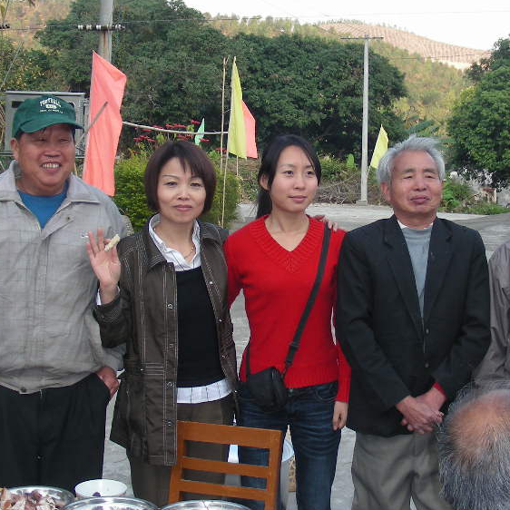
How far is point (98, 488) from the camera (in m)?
2.365
